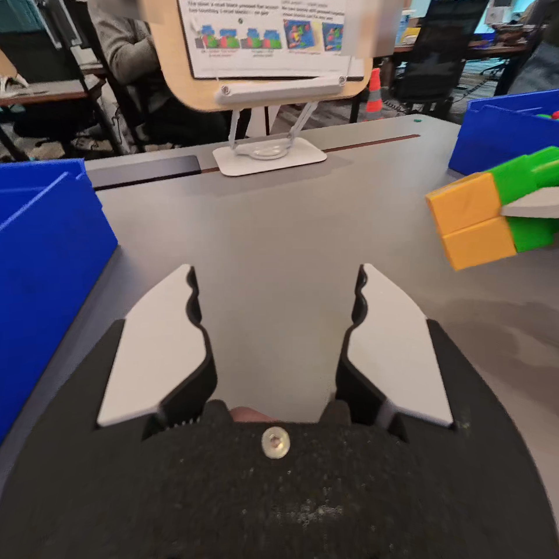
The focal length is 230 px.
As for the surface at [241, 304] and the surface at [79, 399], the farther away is the surface at [241, 304].
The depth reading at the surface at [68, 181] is 224 millimeters.
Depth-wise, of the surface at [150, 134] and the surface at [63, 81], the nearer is the surface at [150, 134].
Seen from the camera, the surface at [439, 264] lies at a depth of 270 millimeters.
